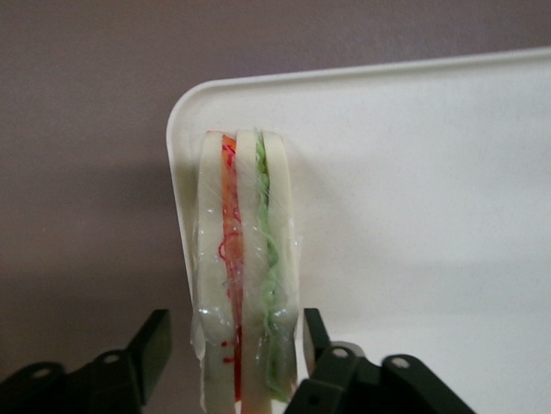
Can you tell how far the sandwich is from the camera, in centimetres? Answer: 15.1 centimeters
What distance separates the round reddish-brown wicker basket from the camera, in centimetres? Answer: The camera can't see the round reddish-brown wicker basket from here.
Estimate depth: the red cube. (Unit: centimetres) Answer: I don't see any red cube in this image.
